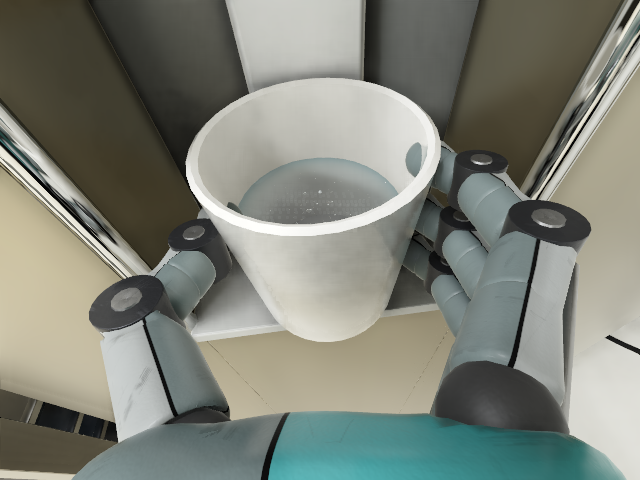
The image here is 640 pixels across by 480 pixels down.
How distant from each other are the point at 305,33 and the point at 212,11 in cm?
3.8

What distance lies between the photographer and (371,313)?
13.1 cm

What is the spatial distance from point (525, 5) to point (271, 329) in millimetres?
157

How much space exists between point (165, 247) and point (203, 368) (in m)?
0.092

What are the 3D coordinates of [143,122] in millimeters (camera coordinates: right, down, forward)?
(-78, -52, 142)

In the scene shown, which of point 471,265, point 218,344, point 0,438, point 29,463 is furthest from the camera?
point 29,463

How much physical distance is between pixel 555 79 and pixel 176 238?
0.124 m

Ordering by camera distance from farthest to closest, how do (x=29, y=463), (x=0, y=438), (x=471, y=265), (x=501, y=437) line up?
(x=29, y=463) > (x=0, y=438) > (x=471, y=265) > (x=501, y=437)

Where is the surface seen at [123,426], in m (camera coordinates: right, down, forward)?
(-0.036, 0.035, 0.060)

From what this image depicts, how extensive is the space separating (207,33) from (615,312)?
343mm

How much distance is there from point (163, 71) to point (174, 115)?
0.020 m

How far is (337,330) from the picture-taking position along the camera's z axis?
0.131 metres

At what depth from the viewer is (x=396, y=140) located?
0.117m

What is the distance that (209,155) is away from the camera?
0.106 metres

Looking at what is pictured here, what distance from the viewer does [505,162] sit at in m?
0.086

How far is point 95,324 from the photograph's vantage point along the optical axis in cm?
7.7

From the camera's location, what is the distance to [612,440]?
1.954 ft

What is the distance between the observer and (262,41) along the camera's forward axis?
11.2 cm

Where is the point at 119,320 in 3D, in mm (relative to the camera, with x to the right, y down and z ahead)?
(-48, 19, 77)

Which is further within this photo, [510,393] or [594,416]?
[594,416]

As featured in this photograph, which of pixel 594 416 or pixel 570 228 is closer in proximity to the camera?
pixel 570 228

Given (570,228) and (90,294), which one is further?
(90,294)

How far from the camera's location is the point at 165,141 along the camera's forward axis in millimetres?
157
